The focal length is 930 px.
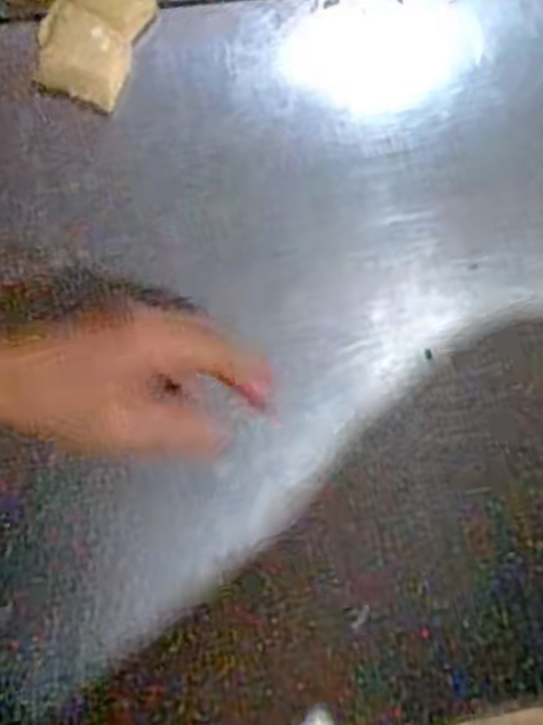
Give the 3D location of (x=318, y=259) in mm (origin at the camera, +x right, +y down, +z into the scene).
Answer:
(28, -63, 561)

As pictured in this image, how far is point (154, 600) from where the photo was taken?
54.8 centimetres

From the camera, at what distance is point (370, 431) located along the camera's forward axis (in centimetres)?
55.1

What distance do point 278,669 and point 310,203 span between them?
26.3cm

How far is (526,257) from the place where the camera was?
55.8cm

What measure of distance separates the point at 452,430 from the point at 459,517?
0.047 metres

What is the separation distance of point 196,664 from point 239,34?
37.6 centimetres

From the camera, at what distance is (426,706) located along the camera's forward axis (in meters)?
0.541

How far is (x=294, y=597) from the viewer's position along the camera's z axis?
55.2cm

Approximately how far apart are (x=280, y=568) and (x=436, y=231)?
0.214 m

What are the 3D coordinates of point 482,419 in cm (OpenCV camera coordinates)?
(11.9, 3.0, 54.7)

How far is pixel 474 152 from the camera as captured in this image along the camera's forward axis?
57.0 cm

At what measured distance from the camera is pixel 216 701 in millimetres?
543

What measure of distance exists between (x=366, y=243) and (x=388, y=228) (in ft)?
0.054

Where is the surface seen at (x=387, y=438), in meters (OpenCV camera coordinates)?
(0.066, 0.041, 0.551)

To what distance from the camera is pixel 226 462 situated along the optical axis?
553 millimetres

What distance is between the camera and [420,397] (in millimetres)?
548

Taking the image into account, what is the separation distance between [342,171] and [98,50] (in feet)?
0.560
